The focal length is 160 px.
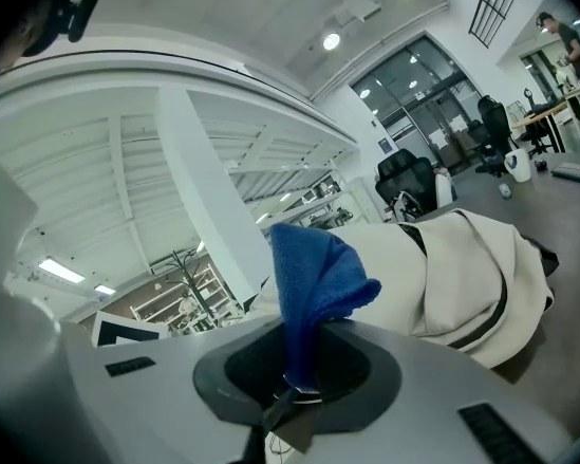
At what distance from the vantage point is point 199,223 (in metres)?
0.798

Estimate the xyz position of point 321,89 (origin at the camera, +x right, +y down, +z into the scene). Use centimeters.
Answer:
(97.0, -471.5, 417.3)

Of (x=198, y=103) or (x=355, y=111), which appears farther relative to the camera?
(x=355, y=111)

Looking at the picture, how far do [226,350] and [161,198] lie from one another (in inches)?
118.20

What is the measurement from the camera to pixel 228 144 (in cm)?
212.6

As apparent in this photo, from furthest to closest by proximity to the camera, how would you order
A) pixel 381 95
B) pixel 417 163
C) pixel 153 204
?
pixel 381 95 > pixel 153 204 > pixel 417 163

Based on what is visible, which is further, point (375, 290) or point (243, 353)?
point (375, 290)

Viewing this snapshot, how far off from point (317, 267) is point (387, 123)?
242.12 inches

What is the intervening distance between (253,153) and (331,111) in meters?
4.202

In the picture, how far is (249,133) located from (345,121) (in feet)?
13.620

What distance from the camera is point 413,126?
361.4 cm

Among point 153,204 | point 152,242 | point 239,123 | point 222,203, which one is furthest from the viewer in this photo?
point 152,242

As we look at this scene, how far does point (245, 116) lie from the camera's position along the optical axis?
1.529 metres

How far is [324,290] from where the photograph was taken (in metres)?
0.089

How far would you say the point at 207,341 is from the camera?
0.065m

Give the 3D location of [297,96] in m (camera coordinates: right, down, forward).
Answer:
(0.164, -3.999, 3.898)

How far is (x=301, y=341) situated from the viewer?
8.4cm

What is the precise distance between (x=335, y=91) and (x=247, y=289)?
6530 mm

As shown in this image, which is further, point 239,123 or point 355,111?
point 355,111

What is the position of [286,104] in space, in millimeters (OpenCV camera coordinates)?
(-69, -1861, 1968)

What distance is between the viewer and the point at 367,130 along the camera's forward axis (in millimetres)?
4318

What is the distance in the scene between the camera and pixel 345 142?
3.686 m

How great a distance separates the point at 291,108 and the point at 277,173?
1.434m
